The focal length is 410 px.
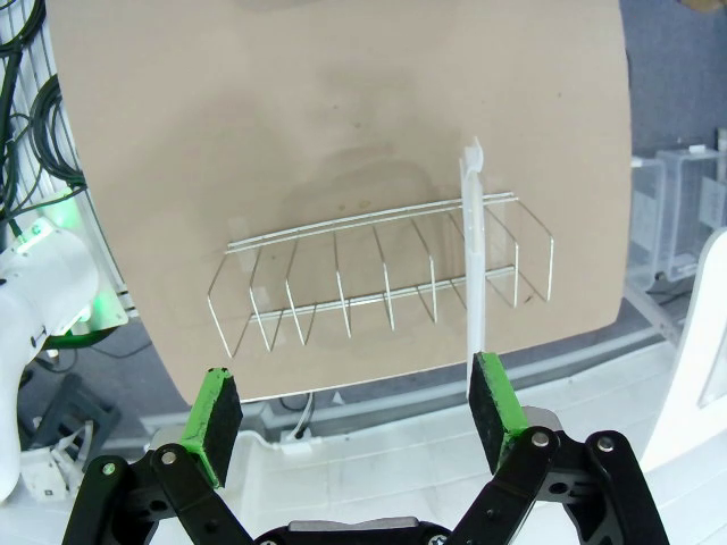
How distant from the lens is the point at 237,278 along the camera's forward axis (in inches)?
17.05

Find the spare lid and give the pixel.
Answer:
[474,256]

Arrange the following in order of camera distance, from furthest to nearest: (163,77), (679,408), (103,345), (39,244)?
(103,345) → (679,408) → (39,244) → (163,77)

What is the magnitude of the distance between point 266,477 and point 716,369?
5.460 feet

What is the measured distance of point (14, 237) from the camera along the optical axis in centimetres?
50.5

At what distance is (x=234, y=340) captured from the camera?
46.7cm

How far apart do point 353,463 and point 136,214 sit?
1503 millimetres

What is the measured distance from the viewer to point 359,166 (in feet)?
1.274

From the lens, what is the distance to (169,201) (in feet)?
1.289

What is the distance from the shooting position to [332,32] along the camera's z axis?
1.090 feet

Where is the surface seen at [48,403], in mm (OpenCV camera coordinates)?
(-1733, 673, 1689)

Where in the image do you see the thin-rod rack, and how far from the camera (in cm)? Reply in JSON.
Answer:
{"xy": [381, 278], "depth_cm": 44.0}

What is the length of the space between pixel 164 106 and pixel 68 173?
0.888 ft

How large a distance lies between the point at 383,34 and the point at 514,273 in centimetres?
28.4

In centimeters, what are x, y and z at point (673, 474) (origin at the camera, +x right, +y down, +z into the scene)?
(113.5, 72.5, 111.4)

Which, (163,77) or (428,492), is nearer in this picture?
(163,77)

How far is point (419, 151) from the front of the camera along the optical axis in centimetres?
38.3

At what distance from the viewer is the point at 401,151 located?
38.2cm

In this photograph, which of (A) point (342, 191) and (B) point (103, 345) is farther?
(B) point (103, 345)
